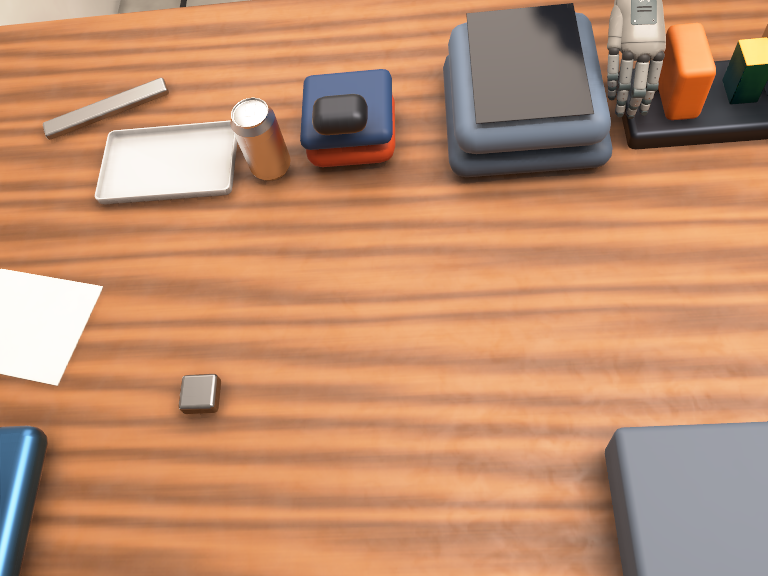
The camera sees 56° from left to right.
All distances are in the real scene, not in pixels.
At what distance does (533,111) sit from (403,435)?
47.3 cm

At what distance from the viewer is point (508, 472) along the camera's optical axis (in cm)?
88.8

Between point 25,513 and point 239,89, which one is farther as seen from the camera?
point 239,89

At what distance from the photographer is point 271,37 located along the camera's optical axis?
1.294 m

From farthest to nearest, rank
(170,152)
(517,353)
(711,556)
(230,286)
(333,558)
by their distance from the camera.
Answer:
(170,152), (230,286), (517,353), (333,558), (711,556)

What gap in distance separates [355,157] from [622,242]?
0.411m

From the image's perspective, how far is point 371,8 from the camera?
51.15 inches

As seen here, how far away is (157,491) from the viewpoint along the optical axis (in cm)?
92.8

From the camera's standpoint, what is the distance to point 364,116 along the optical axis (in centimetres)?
101.4

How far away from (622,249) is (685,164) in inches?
6.99

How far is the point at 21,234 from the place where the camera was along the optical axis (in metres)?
1.149

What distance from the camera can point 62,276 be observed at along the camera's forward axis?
1.102m

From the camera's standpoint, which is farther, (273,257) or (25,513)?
(273,257)

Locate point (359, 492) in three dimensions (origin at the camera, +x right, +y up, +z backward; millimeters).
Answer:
(-30, -253, -898)

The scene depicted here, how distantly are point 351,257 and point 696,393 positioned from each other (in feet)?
1.629

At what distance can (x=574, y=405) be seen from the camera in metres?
0.918

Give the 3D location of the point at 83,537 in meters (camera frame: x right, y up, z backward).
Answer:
(-0.377, -0.313, -0.911)

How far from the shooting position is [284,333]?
39.88 inches

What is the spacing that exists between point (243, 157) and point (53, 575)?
655 millimetres

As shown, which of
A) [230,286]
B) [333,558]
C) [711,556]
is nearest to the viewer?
[711,556]

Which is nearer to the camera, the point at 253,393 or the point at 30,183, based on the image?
the point at 253,393

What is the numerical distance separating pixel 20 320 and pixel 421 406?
1.996ft

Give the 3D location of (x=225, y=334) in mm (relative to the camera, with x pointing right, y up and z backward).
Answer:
(-224, -66, -1023)
